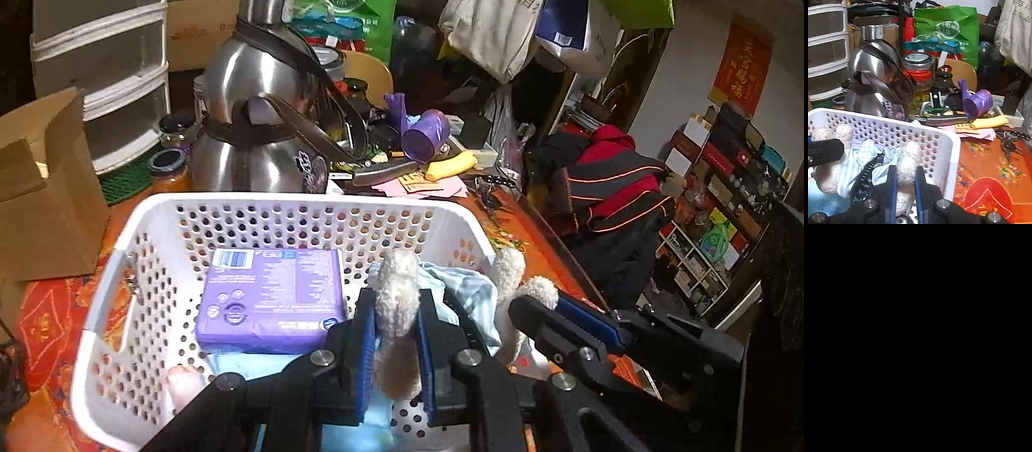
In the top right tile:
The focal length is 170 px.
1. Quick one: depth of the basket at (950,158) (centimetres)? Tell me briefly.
Somewhere near 21.4cm.
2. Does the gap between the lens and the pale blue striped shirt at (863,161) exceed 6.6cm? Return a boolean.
true
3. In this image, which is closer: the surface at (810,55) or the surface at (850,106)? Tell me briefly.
I'd say the surface at (850,106).
